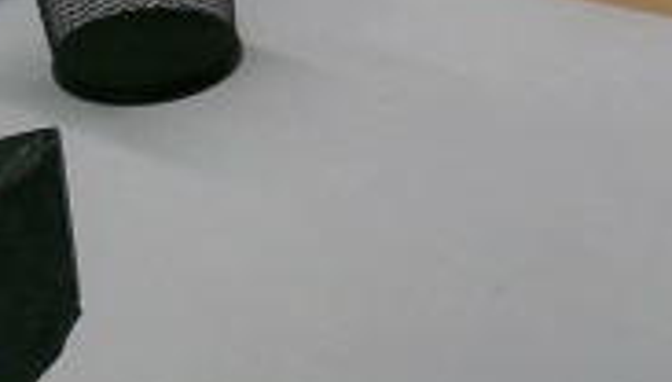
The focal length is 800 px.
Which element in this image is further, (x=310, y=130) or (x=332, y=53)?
(x=332, y=53)

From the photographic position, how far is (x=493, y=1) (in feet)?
1.320

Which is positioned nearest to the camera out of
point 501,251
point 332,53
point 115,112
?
point 501,251

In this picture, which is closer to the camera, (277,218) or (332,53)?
(277,218)

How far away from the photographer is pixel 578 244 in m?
0.249

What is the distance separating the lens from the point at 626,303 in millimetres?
228

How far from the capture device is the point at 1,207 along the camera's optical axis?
77mm

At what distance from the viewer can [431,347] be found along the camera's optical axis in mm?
217

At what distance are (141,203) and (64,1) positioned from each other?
9.2 cm

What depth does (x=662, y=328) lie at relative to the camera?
0.220m

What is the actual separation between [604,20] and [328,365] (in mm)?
249

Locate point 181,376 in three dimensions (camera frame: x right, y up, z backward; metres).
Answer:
(-0.039, -0.047, -0.212)

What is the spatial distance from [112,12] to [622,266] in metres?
0.203

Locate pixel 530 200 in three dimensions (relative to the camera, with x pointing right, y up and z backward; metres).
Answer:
(0.065, -0.003, -0.267)

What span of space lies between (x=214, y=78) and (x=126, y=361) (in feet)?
0.492

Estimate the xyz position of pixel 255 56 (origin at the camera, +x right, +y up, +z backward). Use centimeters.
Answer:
(-3.6, 6.1, -35.6)

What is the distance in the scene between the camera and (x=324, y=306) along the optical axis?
0.231m

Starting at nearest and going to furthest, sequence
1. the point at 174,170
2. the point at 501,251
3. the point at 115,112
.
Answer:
the point at 501,251 → the point at 174,170 → the point at 115,112

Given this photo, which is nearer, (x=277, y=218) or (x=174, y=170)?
(x=277, y=218)

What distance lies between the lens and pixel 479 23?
0.381 m

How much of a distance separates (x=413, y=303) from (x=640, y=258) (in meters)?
0.073

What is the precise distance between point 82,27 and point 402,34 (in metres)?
0.145

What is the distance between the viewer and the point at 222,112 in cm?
31.9
